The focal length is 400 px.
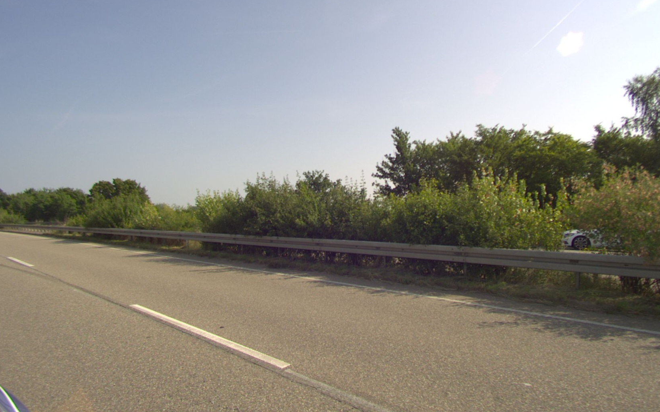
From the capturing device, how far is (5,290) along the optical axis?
822 centimetres

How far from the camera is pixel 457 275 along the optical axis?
8.16 meters

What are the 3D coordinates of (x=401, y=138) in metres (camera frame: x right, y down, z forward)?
(6.23, -5.73, 34.79)

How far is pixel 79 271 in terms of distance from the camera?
36.2ft

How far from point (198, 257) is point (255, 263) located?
10.6ft

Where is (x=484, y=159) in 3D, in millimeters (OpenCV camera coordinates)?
(10320, -3053, 26711)

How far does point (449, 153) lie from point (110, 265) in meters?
21.9

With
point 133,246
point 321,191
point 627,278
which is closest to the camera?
point 627,278

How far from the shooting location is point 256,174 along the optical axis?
13.6 m

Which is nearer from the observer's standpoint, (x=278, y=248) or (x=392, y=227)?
(x=392, y=227)

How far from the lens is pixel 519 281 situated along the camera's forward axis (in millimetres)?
7534

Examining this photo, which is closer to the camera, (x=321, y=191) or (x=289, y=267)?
(x=289, y=267)

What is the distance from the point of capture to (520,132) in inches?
1232

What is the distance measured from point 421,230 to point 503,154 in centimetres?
2479

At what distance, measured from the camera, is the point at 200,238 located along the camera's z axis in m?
14.8

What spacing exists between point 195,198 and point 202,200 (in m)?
0.32

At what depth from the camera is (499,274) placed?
25.6ft

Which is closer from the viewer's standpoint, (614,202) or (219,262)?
(614,202)

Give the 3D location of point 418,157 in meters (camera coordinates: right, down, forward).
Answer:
(8.04, -4.30, 36.46)

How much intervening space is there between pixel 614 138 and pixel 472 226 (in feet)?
81.7

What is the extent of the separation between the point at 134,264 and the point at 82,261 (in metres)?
2.50

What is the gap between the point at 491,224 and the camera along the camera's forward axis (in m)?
7.25

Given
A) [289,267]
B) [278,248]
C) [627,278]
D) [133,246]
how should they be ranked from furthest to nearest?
[133,246], [278,248], [289,267], [627,278]
